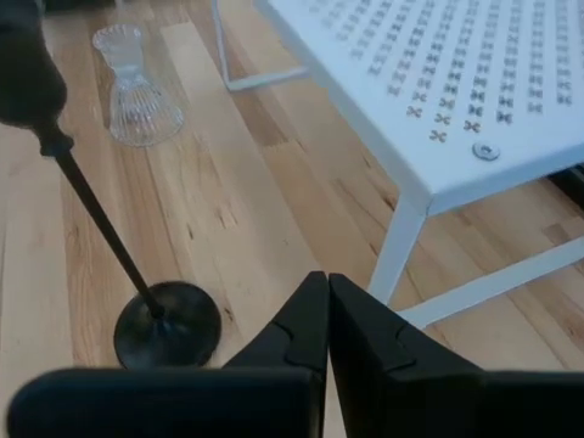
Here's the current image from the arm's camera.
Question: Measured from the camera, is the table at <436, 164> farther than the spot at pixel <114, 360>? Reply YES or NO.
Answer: NO.

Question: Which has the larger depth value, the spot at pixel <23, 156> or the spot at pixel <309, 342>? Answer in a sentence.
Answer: Between the spot at pixel <309, 342> and the spot at pixel <23, 156>, the one that lies farther from the camera is the spot at pixel <23, 156>.

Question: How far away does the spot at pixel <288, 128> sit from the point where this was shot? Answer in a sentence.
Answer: Seen from the camera, the spot at pixel <288, 128> lies at a depth of 38.6cm.

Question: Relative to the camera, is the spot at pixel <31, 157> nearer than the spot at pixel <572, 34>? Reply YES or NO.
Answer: NO.

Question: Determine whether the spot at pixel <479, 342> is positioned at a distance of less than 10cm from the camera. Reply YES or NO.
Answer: NO.

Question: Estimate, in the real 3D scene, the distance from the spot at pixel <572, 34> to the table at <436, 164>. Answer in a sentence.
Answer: Measured point to point, the spot at pixel <572, 34> and the table at <436, 164> are 13.1cm apart.

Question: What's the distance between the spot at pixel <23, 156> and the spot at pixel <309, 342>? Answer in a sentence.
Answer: The vector from the spot at pixel <23, 156> to the spot at pixel <309, 342> has a length of 39.4cm.

